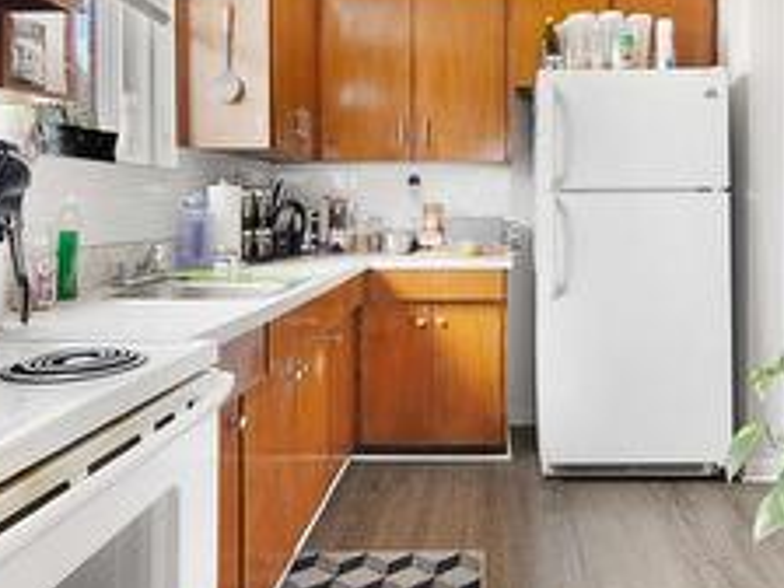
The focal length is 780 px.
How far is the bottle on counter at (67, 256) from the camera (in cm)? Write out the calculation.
Opposite edges: (69, 199), (67, 301)
Real size: about 26.1 cm
Size in the image = sqrt((69 - 67)^2 + (301 - 199)^2) = 102 px
Distance = focal length * real size / size in the image = 780 * 26.1 / 102 = 199.6 cm
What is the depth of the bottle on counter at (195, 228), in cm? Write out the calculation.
Opposite edges: (189, 192), (194, 269)
Real size: about 28.0 cm
Size in the image = sqrt((194 - 189)^2 + (269 - 192)^2) = 77 px
Distance = focal length * real size / size in the image = 780 * 28.0 / 77 = 283.6 cm
